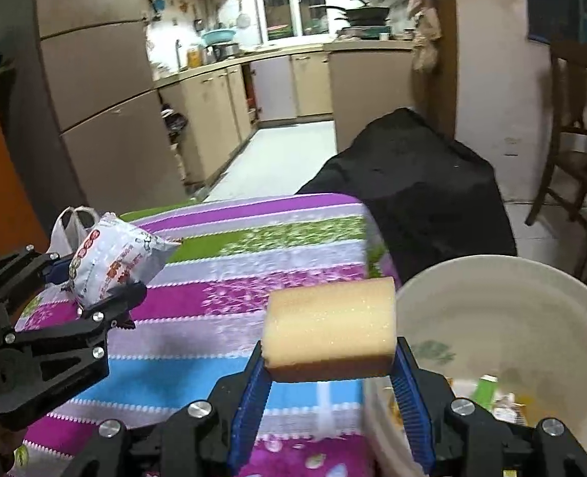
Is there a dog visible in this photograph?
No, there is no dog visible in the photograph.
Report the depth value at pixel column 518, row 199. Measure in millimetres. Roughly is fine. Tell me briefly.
1333 mm.
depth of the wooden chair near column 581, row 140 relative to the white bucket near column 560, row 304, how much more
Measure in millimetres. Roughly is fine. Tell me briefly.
Roughly 814 mm farther from the camera.
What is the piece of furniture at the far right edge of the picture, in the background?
A wooden chair.
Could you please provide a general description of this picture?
Robotic grippers hold objects over a table with a colourful striped cloth, beside a large round container, with a kitchen area in the background.
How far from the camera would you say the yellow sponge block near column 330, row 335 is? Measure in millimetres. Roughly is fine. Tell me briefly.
Roughly 102 mm from the viewpoint.
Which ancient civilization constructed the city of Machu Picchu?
Machu Picchu was constructed by the Inca civilization.
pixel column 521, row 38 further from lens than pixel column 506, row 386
Yes
